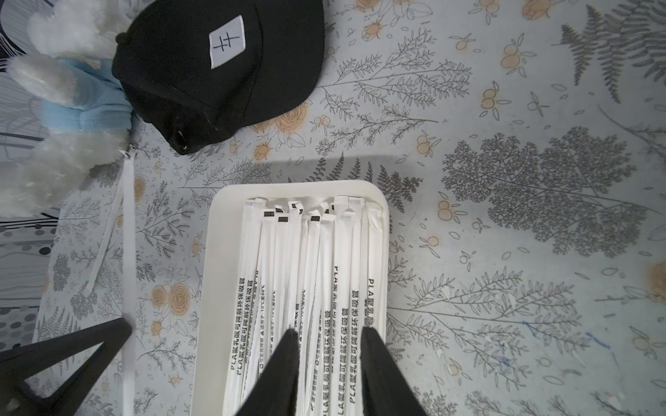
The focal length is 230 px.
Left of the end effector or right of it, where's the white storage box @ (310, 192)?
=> left
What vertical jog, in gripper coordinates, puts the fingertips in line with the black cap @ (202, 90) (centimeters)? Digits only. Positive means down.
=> -8.2
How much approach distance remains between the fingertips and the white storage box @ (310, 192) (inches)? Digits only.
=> 5.8
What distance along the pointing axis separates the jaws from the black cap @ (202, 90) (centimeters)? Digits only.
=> 21.4
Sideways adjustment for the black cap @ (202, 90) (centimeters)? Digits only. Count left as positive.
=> 13.9
